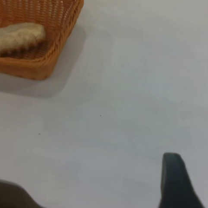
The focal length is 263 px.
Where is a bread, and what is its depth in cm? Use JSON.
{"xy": [11, 38], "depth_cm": 48.0}
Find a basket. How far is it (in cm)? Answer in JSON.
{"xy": [27, 67], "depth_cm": 41.1}
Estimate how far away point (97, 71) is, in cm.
52.5
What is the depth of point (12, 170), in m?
0.415
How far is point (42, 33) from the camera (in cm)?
51.2
